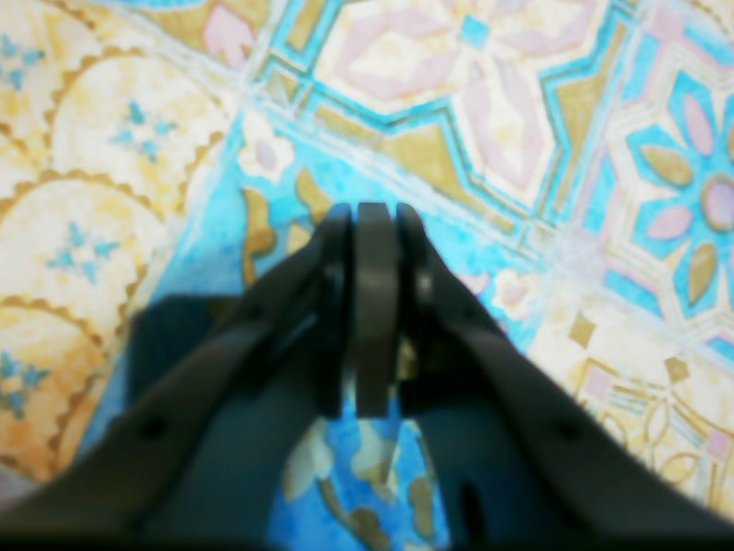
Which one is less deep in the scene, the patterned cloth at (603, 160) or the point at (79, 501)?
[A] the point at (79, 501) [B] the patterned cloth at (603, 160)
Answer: A
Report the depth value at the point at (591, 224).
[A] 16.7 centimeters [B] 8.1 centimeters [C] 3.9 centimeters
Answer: A
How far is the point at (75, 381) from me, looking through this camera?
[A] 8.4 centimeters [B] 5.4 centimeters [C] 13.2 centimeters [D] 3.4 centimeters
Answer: C
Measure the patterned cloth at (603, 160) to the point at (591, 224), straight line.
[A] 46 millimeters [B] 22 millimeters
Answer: B
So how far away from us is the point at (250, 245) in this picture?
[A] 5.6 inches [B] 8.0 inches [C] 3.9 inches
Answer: A
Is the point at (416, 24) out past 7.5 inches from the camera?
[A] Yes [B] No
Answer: B
